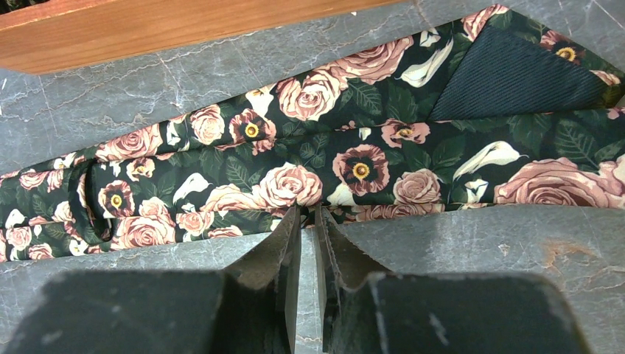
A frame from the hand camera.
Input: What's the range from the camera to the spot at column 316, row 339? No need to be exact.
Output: 16 cm
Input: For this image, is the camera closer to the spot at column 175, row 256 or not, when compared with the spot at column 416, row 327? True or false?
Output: False
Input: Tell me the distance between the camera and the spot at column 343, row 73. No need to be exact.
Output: 14 cm
